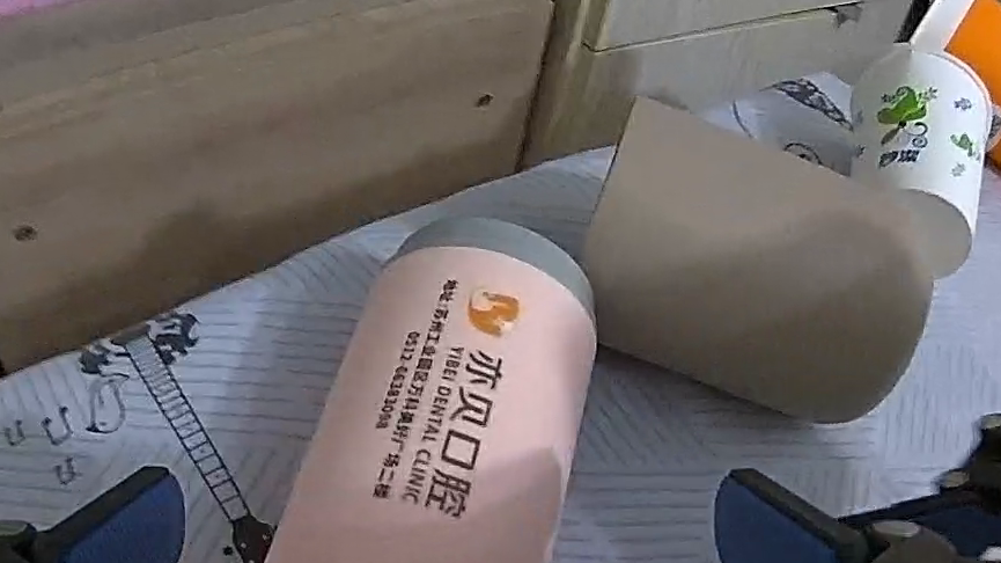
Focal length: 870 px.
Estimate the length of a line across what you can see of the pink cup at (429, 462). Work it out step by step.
Actual size ~ 5.6 cm
Endpoints: (319, 421), (562, 513)
Size in pixels = sqrt((562 - 319)**2 + (513 - 421)**2) = 260 px
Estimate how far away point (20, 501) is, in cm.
20.6
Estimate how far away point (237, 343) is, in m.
0.250
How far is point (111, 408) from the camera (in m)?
0.229
